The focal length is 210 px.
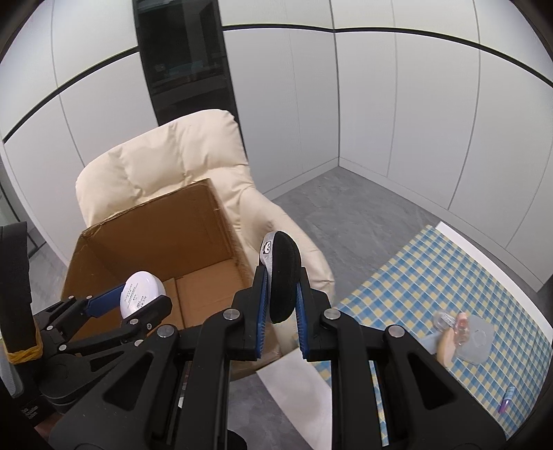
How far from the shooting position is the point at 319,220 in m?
1.166

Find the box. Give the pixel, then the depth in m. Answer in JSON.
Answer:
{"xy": [156, 225], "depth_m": 0.359}

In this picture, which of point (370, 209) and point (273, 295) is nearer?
point (273, 295)

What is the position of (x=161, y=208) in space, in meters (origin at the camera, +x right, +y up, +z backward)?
(-0.211, 0.017, -0.348)

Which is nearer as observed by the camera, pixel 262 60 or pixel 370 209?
pixel 262 60

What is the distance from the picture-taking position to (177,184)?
1.799 feet

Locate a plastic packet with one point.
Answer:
(459, 334)

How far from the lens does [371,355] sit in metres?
0.060

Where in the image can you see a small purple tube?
(504,404)

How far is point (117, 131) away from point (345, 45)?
1.319 m

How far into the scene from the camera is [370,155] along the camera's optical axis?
1.293 meters

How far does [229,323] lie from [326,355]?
3.7 centimetres

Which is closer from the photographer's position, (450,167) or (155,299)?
(155,299)

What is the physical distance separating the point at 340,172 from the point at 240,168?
3.764ft

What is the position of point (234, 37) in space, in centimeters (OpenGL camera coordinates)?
(-19.6, 81.6, -69.0)

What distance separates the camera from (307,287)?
9.9 cm

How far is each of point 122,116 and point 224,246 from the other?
696 mm

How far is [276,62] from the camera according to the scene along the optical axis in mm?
878

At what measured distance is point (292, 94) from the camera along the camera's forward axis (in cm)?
104.1

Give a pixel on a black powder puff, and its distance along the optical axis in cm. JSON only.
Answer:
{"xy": [283, 277], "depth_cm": 10.7}

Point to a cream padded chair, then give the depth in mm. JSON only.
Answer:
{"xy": [173, 156], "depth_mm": 511}

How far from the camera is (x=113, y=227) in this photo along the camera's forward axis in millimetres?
315
